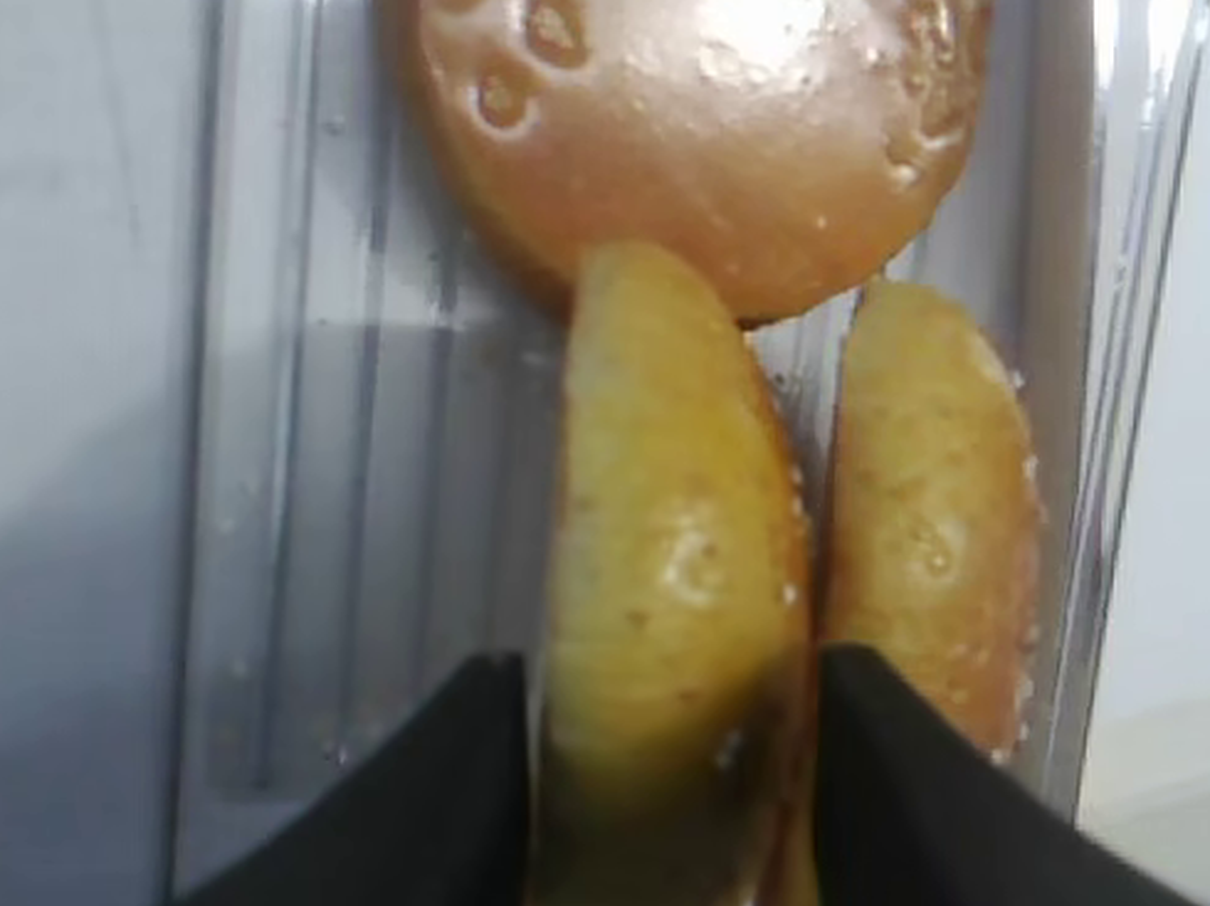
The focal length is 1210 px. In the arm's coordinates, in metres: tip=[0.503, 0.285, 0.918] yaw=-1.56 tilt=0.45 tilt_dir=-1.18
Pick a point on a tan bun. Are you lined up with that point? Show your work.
Tan bun: at (766, 122)
Spot straight below the gripper: (673, 782)
Offset right in the image ≈ 0.041 m
Offset up in the image ≈ 0.069 m
Image right, in the arm's axes = (cos(yaw), sin(yaw)) = (cos(-1.56), sin(-1.56)) = (0.011, -1.000)
Image up, in the arm's axes = (-sin(yaw), cos(yaw)) = (1.000, 0.011)
Move = offset right × image right + offset up × image up = 0.041 × (0.011, -1.000) + 0.069 × (1.000, 0.011) = (0.069, -0.040) m
Goal = tip + move = (0.503, 0.285) + (0.069, -0.040) = (0.572, 0.245) m
Distance to move = √(0.069² + (-0.040)²) = 0.080 m
Lined up (within 0.02 m)? 0.080 ≥ 0.02, so no
